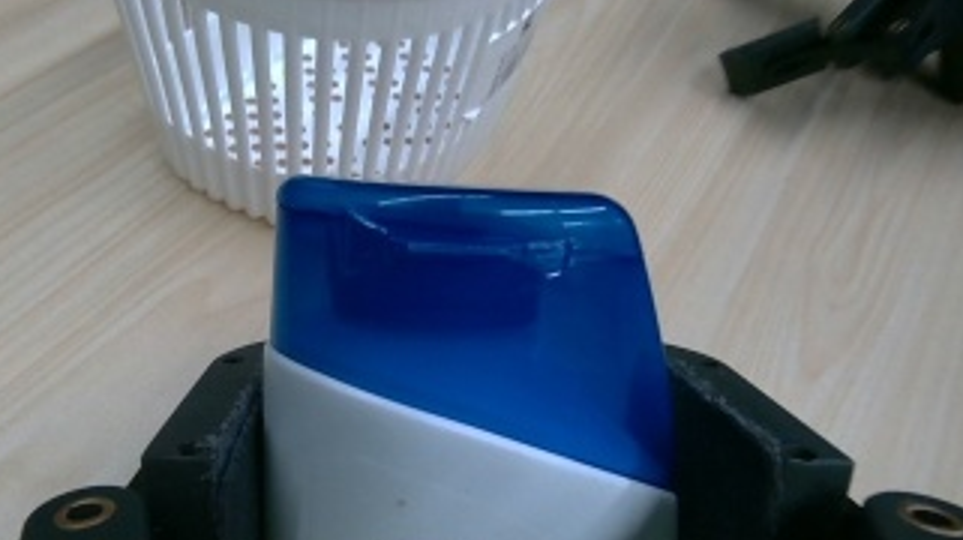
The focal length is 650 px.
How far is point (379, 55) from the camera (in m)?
0.172
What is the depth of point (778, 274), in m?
0.259
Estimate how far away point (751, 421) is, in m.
0.074
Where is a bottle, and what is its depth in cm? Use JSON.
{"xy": [469, 499], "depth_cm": 6.9}
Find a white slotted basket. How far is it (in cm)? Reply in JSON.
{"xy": [340, 82], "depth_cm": 17.9}
